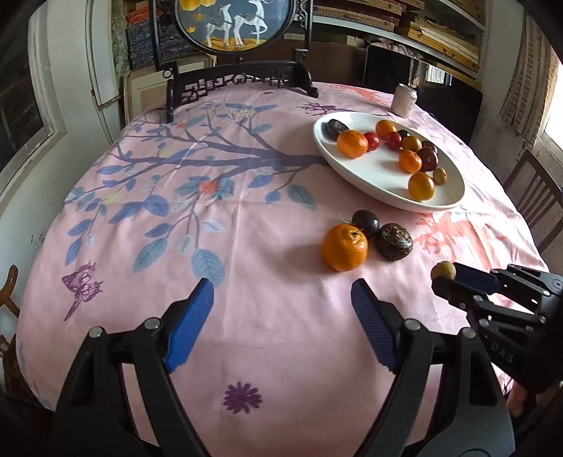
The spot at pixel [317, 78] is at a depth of 1.009 metres.
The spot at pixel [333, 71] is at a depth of 0.974 metres.
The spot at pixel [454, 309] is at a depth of 0.154 metres.
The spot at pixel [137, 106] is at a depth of 1.005 metres.
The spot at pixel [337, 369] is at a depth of 0.128 metres.
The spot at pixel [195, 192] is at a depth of 0.241 metres.
